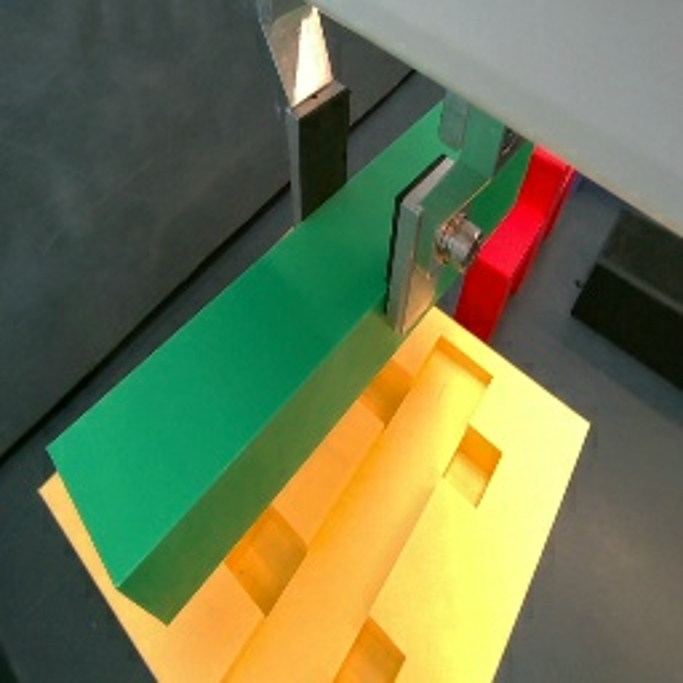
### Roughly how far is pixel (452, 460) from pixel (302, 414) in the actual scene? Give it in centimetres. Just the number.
16.9

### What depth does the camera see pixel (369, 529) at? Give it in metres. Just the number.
0.233

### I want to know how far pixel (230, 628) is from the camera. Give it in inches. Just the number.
7.9

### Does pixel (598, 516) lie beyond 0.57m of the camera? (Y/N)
N

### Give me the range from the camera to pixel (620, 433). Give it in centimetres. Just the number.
30.9

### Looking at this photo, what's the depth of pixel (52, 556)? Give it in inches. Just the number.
10.5

